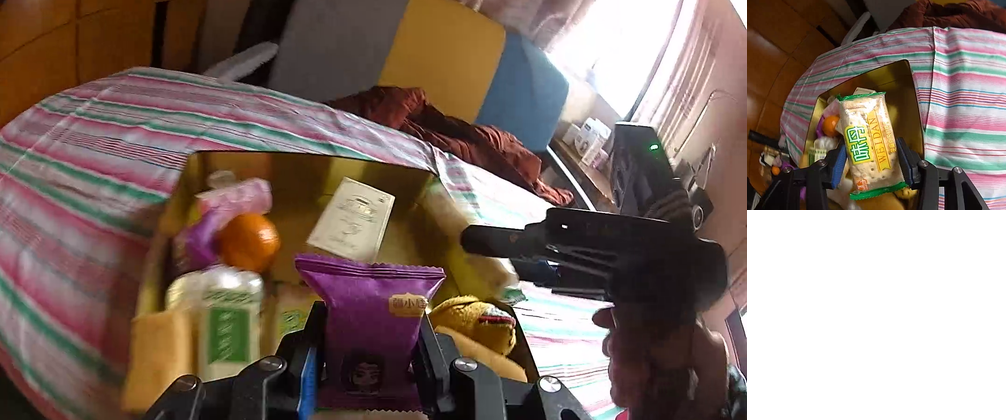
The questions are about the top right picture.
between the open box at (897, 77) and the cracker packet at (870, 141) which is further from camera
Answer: the open box
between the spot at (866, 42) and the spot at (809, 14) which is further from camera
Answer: the spot at (809, 14)
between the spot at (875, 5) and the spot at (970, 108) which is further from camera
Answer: the spot at (875, 5)
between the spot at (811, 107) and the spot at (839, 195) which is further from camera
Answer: the spot at (811, 107)
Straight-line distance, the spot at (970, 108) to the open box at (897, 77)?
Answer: approx. 16.0 cm
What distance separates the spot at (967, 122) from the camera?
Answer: approx. 15.3 cm
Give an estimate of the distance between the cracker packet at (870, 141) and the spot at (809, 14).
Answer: approx. 129.3 cm
